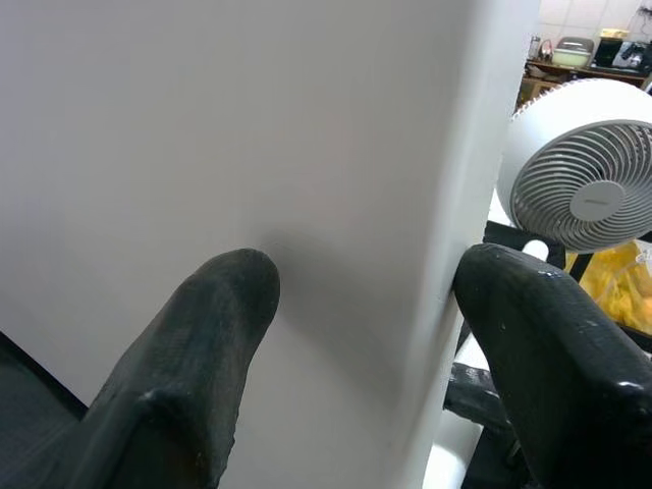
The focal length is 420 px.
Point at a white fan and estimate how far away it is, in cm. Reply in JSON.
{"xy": [574, 185], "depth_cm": 54.6}
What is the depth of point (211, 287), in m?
0.074
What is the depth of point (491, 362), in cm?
8.2
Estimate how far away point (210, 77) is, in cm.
9.9
